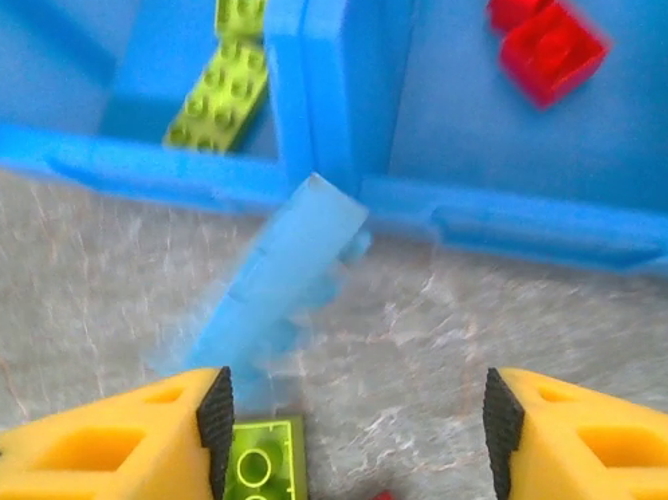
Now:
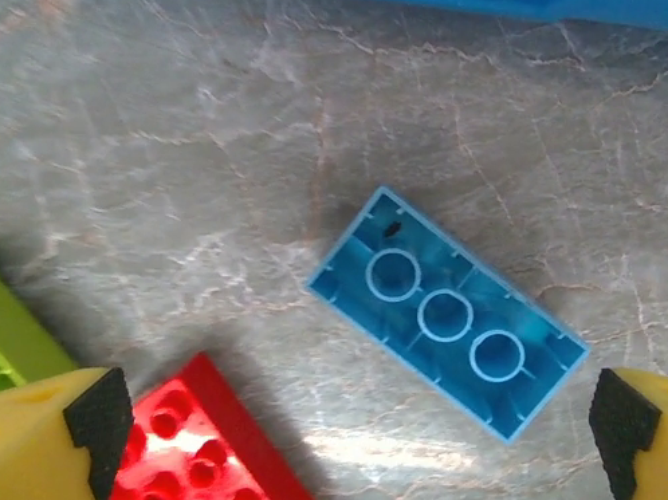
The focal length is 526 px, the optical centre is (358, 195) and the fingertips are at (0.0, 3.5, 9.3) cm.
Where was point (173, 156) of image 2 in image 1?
[365, 351]
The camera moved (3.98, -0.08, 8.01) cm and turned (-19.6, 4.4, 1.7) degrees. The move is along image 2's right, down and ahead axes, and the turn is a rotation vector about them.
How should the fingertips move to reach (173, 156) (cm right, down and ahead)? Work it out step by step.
In image 1: (365, 351)
Lens distortion: small
Without the rotation = (365, 351) rotated by (19.6, -4.4, -1.7) degrees = (327, 167)
Parallax in x = 327 - 173 = 154 px
Pixels from centre = 327 - 358 = -31 px
Depth = (focal length * move right - pixels from centre * move ahead) / parallax = (526 * 3.98 - (-31) * 8.01) / 154 = (2093.48 - (-248.31)) / 154 = 2341.79 / 154 = 15.2 cm
Right of the camera = (x - centre x) * depth / focal length = (173 - 358) * 15.2 / 526 = -5.3 cm
Down from the camera = (y - centre y) * depth / focal length = (156 - 195) * 15.2 / 526 = -1.1 cm
From the fingertips = (right, down, depth) - fingertips = (-5.3, -1.1, 15.2) - (0.0, 3.5, 9.3) = (-5.3, -4.6, 5.9) cm
Is that point where the fingertips would close? no
